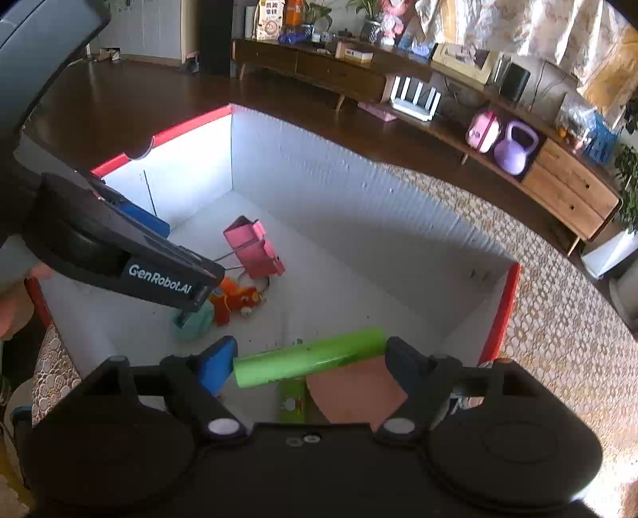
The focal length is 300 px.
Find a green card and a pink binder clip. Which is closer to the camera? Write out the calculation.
Green card: pixel (293, 401), depth ≈ 18.3 cm
Pink binder clip: pixel (255, 251), depth ≈ 22.9 cm
Compare the depths: 18.3 < 22.9
Closer: green card
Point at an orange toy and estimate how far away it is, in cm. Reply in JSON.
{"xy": [233, 301], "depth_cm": 22.9}
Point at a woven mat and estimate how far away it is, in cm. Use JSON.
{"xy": [558, 319], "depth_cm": 27.9}
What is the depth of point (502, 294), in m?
0.15
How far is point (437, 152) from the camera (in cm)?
149.1
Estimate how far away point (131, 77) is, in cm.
194.7
